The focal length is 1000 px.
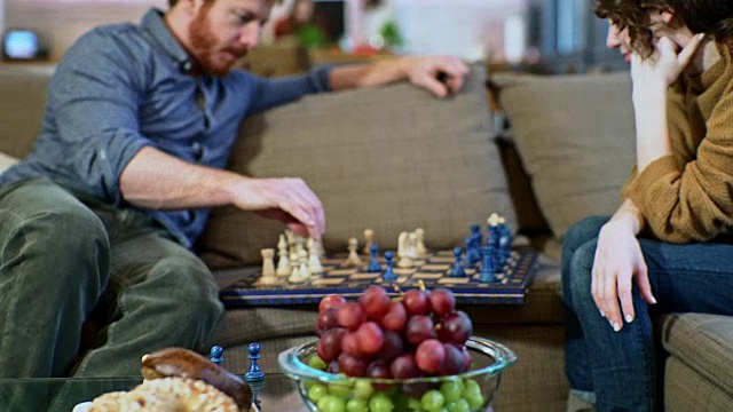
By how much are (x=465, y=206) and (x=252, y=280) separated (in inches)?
24.4

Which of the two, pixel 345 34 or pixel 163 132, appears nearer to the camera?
pixel 163 132

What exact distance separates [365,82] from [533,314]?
898 millimetres

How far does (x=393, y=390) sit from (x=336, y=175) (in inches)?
60.7

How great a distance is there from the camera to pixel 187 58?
2.35 meters

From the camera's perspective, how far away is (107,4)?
27.7 ft

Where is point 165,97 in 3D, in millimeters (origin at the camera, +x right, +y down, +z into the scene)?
(-467, -252, 2318)

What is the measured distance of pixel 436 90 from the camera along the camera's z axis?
2572 mm

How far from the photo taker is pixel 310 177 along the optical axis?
8.13 ft

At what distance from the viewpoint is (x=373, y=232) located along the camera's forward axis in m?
2.45

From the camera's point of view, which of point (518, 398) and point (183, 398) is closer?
point (183, 398)

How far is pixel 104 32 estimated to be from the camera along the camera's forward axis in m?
2.28

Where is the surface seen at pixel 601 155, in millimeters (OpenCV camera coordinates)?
(590, -128, 2500)

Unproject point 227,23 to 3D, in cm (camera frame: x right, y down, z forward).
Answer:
(-33, -43, 235)

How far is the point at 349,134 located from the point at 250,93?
0.93 feet

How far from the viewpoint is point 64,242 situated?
1.74 meters

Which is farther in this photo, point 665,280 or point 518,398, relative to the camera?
point 518,398

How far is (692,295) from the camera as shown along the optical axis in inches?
67.7

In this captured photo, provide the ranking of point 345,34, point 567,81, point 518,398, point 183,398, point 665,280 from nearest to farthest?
1. point 183,398
2. point 665,280
3. point 518,398
4. point 567,81
5. point 345,34

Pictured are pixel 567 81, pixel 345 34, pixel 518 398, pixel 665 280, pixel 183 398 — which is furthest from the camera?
pixel 345 34

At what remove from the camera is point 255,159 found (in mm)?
2488

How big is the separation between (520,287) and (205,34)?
0.98 metres

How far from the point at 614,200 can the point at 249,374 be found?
1388 millimetres
